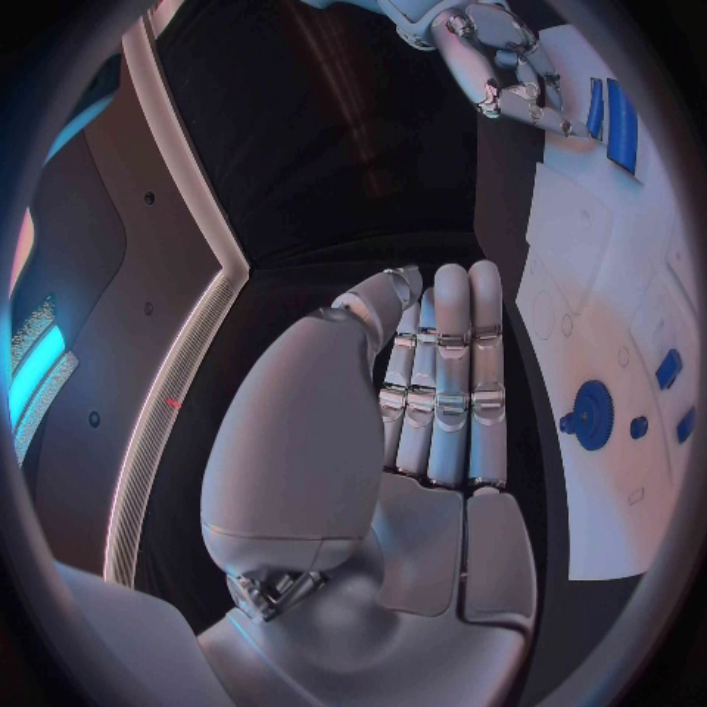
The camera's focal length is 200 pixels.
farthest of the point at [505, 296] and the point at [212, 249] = the point at [212, 249]
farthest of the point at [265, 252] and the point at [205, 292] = the point at [265, 252]
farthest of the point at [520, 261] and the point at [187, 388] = the point at [187, 388]
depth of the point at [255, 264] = 2.17 m
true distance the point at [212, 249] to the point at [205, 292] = 0.43 m
